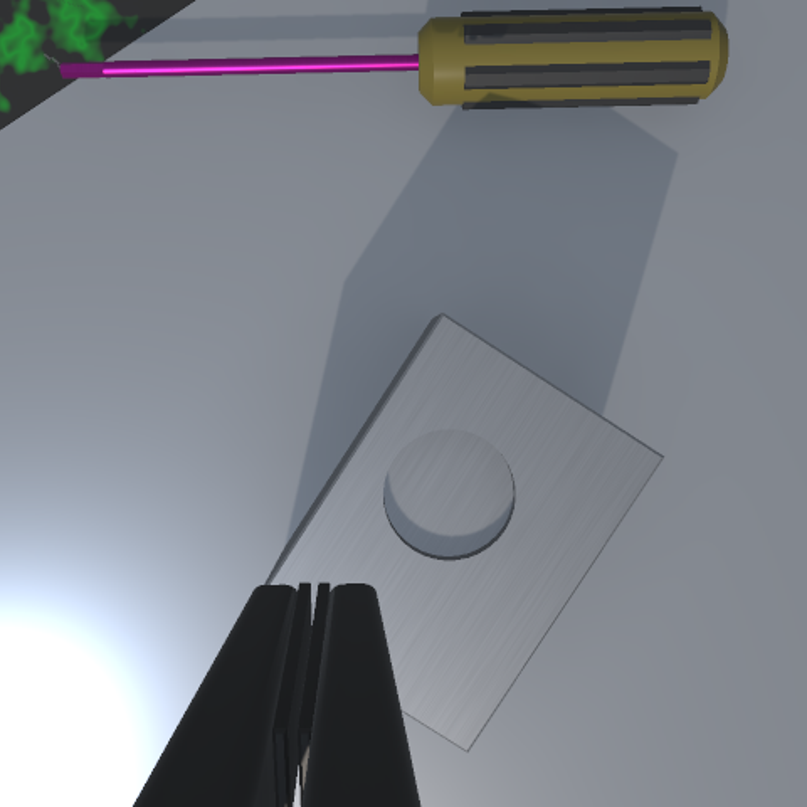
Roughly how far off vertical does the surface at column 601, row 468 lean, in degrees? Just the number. 90
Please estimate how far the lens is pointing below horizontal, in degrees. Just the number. 86
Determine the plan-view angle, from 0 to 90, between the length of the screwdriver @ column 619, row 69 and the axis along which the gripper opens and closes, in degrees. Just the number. 1
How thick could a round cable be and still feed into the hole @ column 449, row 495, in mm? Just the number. 25
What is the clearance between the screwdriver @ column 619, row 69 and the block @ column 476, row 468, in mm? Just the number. 49
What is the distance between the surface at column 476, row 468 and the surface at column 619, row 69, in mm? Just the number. 99
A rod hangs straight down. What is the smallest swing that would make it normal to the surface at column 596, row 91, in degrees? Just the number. 69
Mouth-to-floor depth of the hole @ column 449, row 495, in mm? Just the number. 4
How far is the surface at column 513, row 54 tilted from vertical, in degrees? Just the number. 82
